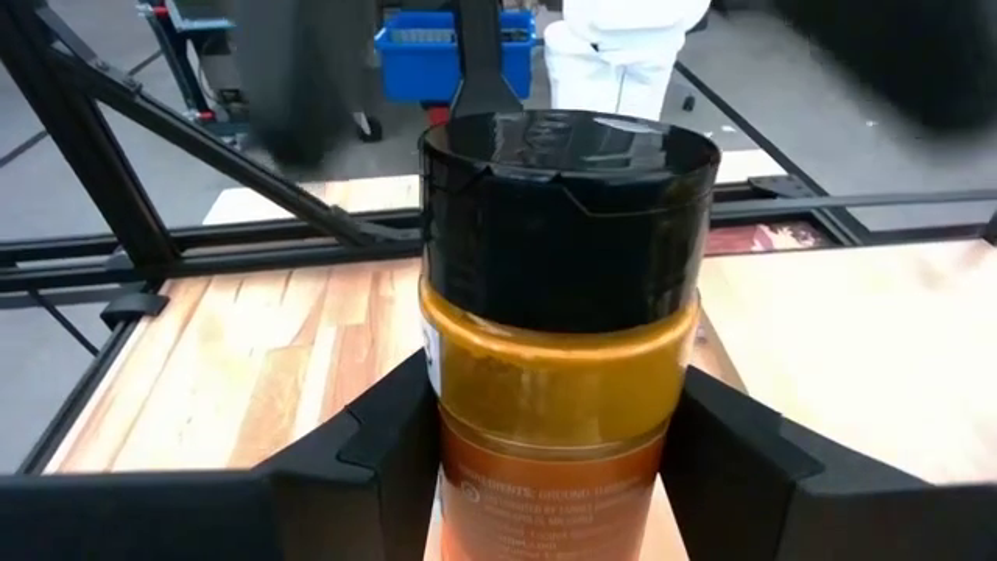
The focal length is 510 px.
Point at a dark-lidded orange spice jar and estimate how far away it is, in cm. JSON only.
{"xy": [566, 192], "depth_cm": 5.8}
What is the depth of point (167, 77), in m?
3.097
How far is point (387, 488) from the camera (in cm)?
6.3
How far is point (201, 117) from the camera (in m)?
2.273
